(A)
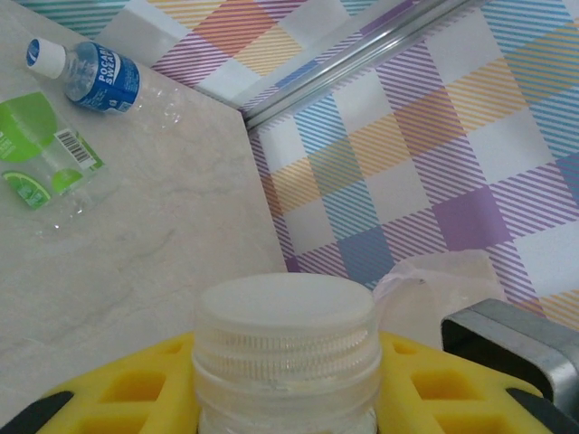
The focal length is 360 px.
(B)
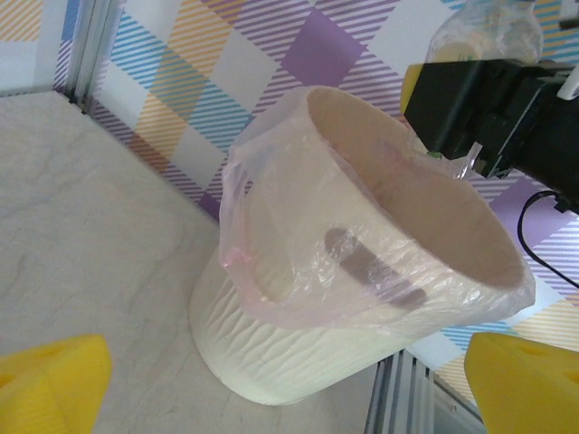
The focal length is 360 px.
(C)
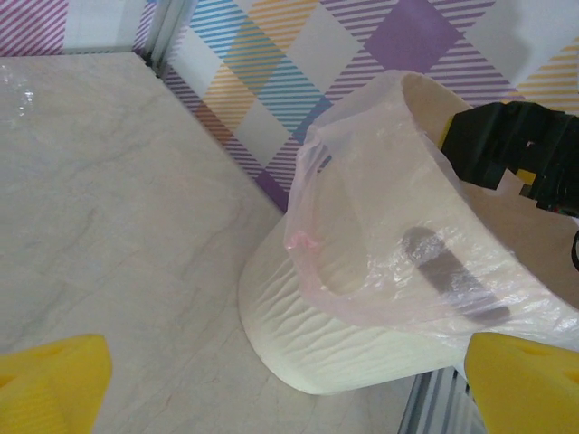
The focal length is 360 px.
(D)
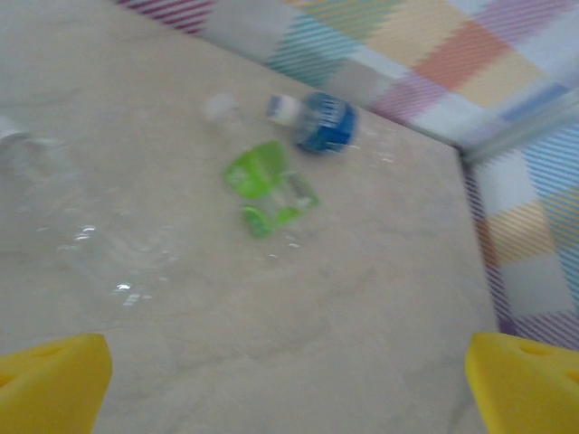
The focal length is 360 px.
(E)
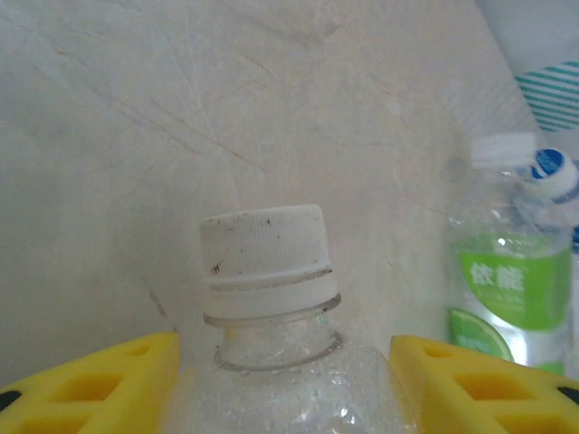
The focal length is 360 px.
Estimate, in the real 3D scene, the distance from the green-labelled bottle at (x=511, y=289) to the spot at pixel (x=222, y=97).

Just about 0.177 m.

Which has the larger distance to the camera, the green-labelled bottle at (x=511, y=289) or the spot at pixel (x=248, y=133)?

I think the green-labelled bottle at (x=511, y=289).

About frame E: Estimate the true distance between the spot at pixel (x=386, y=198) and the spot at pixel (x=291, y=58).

Looks like 0.085 m.

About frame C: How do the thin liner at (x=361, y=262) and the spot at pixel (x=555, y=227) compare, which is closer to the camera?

The thin liner at (x=361, y=262), I think.

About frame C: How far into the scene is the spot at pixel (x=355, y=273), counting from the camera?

0.269 m.

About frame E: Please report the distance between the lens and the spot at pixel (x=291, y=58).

It's 0.144 m away.

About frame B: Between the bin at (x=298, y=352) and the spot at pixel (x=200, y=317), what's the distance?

Somewhere around 0.140 m.

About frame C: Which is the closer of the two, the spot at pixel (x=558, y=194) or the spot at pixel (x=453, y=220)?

The spot at pixel (x=453, y=220) is nearer the lens.

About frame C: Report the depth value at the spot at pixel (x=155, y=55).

0.640 m.

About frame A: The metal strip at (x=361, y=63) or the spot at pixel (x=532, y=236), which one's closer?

Should be the spot at pixel (x=532, y=236).

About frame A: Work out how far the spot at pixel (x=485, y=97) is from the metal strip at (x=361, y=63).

Around 0.209 m.

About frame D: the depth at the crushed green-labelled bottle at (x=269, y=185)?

It's about 0.310 m away.

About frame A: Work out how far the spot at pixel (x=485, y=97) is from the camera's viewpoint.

Close to 0.542 m.

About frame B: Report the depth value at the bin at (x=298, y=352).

Roughly 0.335 m.

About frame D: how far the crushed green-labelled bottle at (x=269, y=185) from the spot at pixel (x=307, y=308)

About 0.129 m apart.

